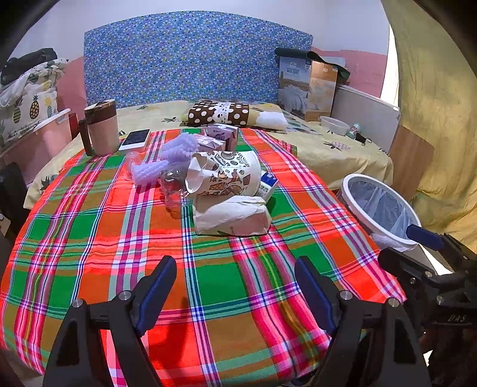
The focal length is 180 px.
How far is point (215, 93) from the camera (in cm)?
124.9
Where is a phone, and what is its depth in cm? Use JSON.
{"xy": [136, 140], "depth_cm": 39.8}
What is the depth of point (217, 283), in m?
0.164
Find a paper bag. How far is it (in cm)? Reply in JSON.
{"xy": [217, 215], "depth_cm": 20.3}
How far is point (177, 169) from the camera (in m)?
0.257
